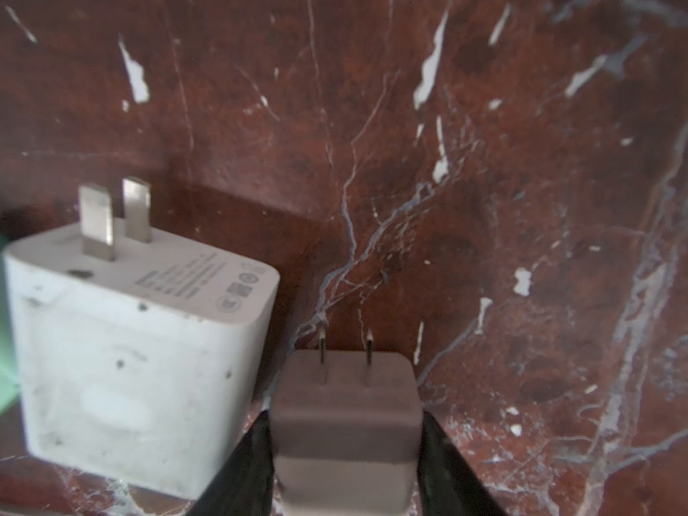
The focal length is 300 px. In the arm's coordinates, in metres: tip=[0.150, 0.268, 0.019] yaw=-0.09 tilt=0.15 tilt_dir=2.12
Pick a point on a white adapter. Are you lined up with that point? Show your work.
White adapter: pixel (141, 309)
Where the gripper would land: (338, 425)
Gap right in the image ≈ -0.039 m
Gap up in the image ≈ 0.050 m
Image right, in the arm's axes = (cos(yaw), sin(yaw)) = (cos(-0.09), sin(-0.09)) = (0.996, -0.090)
Image up, in the arm's axes = (-sin(yaw), cos(yaw)) = (0.090, 0.996)
Move = gap right * image right + gap up * image up = -0.039 * (0.996, -0.090) + 0.050 * (0.090, 0.996) = (-0.034, 0.053) m
Target = tip + move = (0.150, 0.268) + (-0.034, 0.053) = (0.116, 0.321) m
Length of the move = sqrt((-0.034)^2 + 0.053^2) = 0.063 m
Lined up (within 0.02 m)? 0.063 >= 0.02, so no
